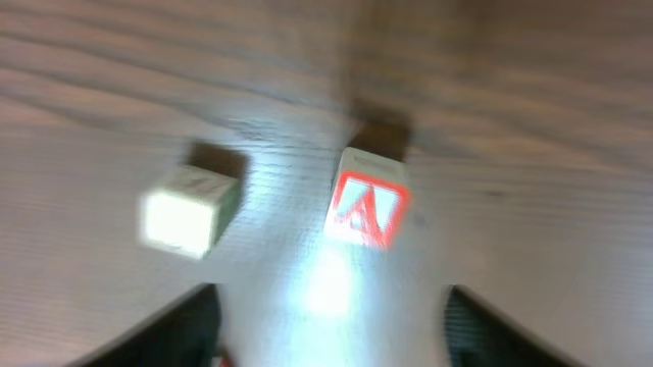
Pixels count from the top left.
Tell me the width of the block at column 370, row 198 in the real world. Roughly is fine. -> around 3 cm
